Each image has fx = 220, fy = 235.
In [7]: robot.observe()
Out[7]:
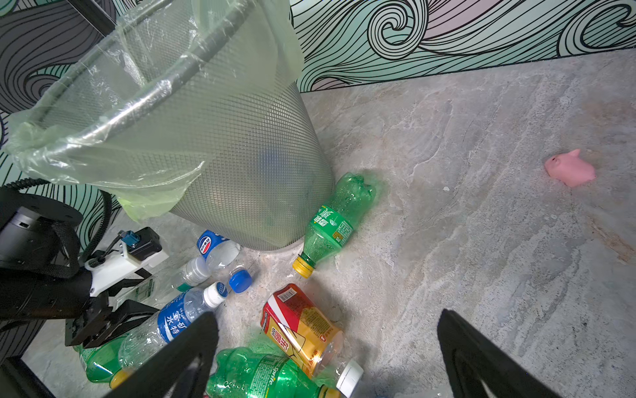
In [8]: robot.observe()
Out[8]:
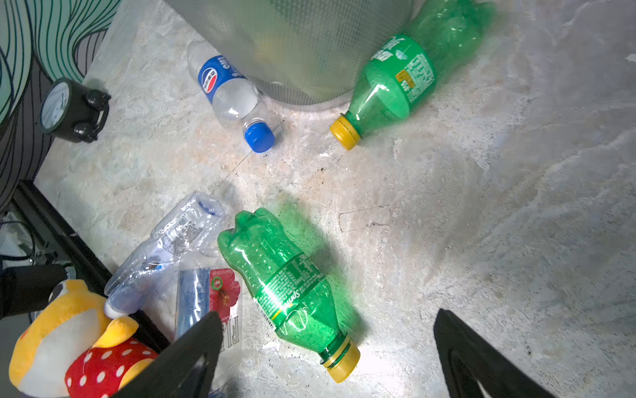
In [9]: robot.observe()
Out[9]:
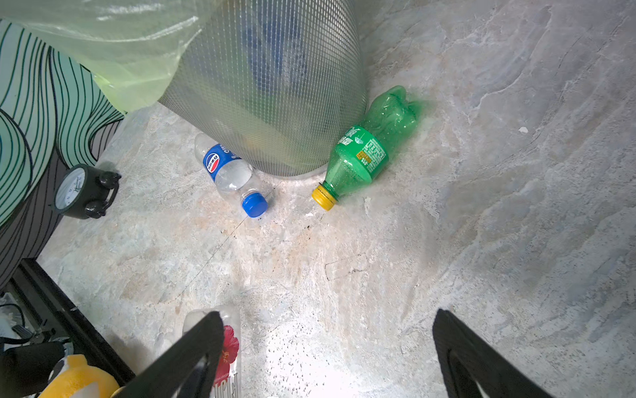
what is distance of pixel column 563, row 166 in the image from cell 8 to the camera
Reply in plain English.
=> Its depth is about 0.186 m.
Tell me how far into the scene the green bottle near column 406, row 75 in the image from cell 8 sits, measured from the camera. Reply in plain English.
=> It's roughly 0.183 m from the lens.
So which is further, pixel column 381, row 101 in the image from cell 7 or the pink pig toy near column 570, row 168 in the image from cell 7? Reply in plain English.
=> That would be pixel column 381, row 101 in the image from cell 7.
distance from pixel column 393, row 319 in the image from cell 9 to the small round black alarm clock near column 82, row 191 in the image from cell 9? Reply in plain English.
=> Best guess: 0.603 m.
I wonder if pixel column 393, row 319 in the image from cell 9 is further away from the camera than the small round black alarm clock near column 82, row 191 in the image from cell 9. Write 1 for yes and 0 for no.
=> 0
